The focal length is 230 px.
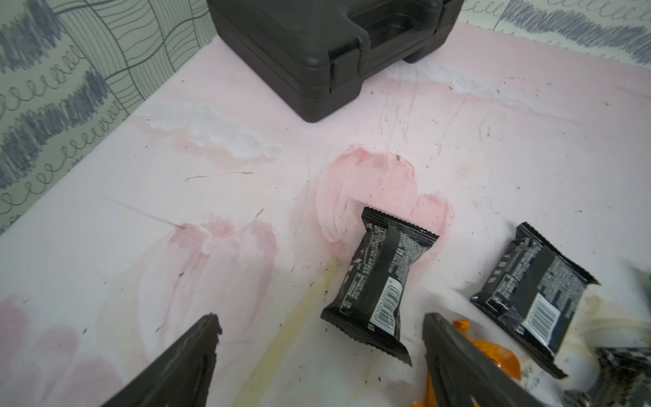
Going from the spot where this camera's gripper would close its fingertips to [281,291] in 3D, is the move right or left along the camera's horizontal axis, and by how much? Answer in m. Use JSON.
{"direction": "left", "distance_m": 0.027}

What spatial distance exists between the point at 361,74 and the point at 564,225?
8.24 inches

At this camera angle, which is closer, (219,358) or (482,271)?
(219,358)

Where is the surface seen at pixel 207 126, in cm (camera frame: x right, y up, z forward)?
(-10.8, 6.4, 21.7)

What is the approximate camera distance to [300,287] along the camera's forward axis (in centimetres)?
15.5

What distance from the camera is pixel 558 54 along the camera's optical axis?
0.315 m

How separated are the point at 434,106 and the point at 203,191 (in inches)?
9.65

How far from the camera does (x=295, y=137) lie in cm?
21.7

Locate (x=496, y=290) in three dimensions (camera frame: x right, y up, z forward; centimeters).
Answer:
(11.5, -5.7, 14.9)

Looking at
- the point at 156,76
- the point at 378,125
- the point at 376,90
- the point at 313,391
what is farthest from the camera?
the point at 156,76

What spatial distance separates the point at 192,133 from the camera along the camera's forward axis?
0.213 metres

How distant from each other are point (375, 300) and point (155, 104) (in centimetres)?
25.9

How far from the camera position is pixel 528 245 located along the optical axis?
0.167m

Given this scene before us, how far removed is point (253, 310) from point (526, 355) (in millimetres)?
176

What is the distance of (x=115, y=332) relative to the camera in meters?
0.137

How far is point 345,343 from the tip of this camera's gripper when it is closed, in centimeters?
6.1

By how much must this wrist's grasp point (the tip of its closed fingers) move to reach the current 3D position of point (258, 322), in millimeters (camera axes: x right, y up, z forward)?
(-39, -23, 49)

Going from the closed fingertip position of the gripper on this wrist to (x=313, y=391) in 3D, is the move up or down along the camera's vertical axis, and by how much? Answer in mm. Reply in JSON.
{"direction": "down", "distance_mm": 53}

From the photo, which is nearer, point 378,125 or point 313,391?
point 313,391

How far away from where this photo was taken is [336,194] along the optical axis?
0.191 meters

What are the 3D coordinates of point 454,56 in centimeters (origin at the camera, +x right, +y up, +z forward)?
(17.5, 17.4, 29.8)

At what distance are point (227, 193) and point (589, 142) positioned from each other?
1.187 feet

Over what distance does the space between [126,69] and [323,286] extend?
298mm

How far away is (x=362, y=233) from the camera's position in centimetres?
17.6

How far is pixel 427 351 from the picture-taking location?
9.7 centimetres

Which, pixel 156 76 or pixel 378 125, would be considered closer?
pixel 378 125

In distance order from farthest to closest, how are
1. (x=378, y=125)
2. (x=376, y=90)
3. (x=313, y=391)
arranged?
(x=376, y=90), (x=378, y=125), (x=313, y=391)
